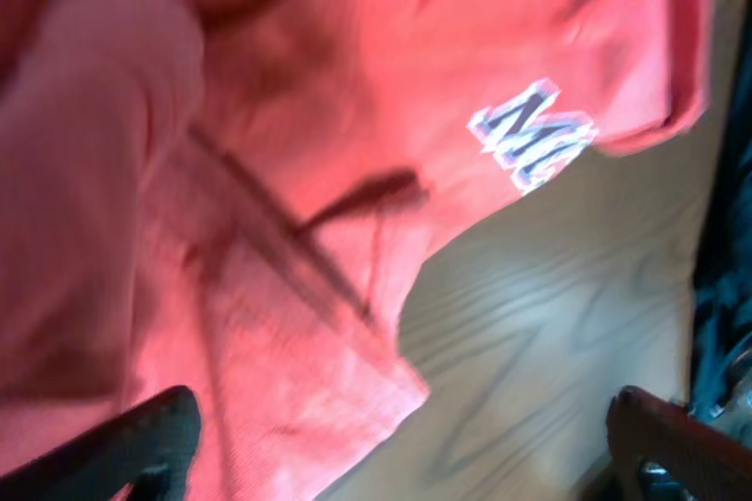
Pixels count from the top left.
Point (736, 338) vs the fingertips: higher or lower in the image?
higher
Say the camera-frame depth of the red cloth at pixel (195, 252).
0.137 m
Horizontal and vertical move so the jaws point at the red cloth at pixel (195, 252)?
0.063 m left / 0.012 m up
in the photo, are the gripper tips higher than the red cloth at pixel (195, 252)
no
